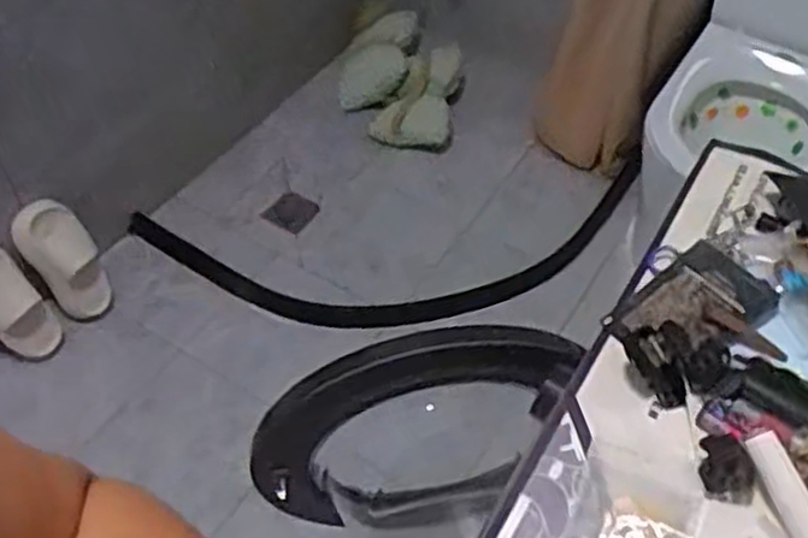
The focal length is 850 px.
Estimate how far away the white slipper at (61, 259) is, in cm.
154.0
